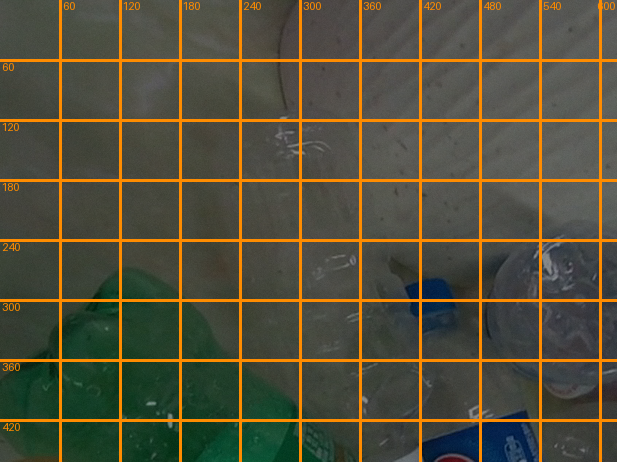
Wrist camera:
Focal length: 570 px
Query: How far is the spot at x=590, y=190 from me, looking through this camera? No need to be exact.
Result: 0.23 m
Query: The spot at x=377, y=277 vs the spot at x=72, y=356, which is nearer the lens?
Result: The spot at x=72, y=356
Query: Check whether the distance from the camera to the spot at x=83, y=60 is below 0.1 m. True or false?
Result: False
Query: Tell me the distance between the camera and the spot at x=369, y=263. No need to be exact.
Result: 0.22 m
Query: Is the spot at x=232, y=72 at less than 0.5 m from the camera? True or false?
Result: True
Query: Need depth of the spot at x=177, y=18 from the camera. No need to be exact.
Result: 0.29 m
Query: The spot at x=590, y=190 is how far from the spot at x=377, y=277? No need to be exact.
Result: 0.10 m
